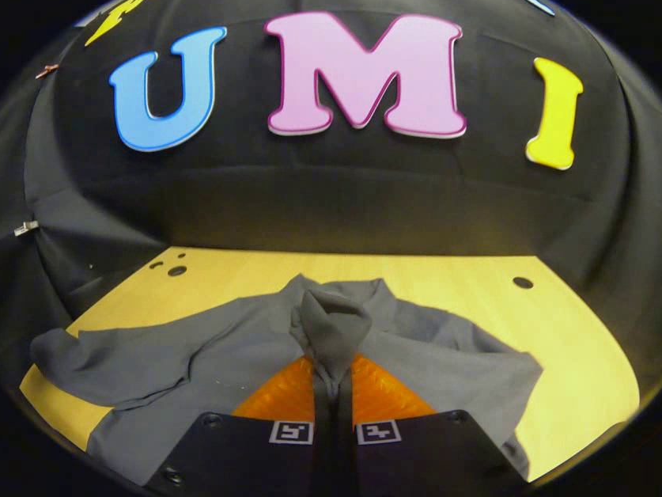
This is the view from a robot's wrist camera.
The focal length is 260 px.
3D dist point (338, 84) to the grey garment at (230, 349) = 522 millimeters.
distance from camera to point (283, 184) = 495 millimeters.
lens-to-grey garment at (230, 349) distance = 342 millimeters.
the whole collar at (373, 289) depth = 464 millimeters.
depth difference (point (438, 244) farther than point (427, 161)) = 140 millimeters.
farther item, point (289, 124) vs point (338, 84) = Point (289, 124).
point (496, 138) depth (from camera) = 377 millimeters.
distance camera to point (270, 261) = 608 millimeters.
